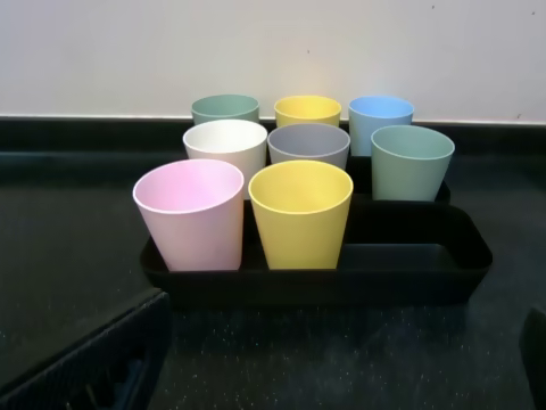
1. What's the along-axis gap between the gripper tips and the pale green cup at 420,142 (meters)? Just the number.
0.287
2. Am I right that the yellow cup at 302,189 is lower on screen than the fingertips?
no
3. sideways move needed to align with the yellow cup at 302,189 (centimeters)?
left by 3.4
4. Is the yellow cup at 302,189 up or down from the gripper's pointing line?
down
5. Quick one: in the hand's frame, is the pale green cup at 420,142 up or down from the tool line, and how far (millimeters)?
down by 33
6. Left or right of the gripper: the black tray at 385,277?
right
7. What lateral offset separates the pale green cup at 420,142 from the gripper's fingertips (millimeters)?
right by 73
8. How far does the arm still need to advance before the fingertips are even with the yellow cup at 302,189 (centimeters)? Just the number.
19.8
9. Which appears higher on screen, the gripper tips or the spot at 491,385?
the gripper tips
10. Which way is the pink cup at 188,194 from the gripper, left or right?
left
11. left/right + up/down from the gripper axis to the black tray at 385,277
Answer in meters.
right by 0.031, then down by 0.087
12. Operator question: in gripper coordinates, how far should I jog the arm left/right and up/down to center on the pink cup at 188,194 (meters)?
left by 0.117, then down by 0.042
